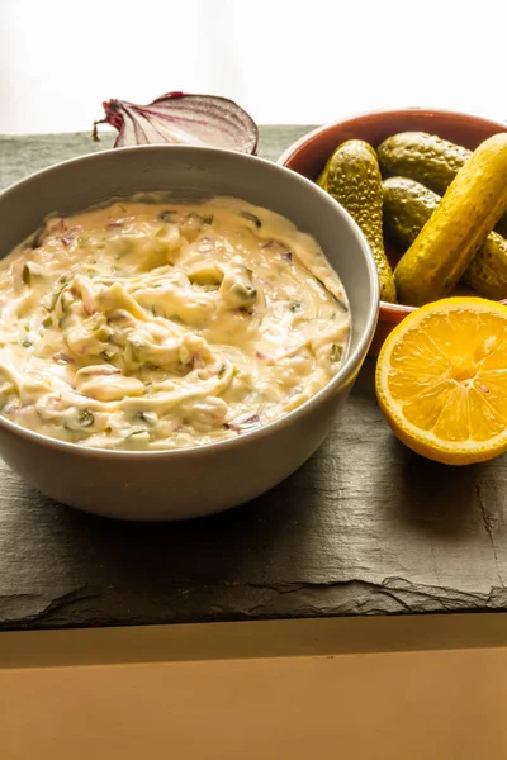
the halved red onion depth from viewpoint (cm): 64.3
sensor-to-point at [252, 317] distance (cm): 52.4
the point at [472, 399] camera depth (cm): 52.0
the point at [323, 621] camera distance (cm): 51.0
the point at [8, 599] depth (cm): 49.9
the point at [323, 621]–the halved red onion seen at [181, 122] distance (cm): 25.6
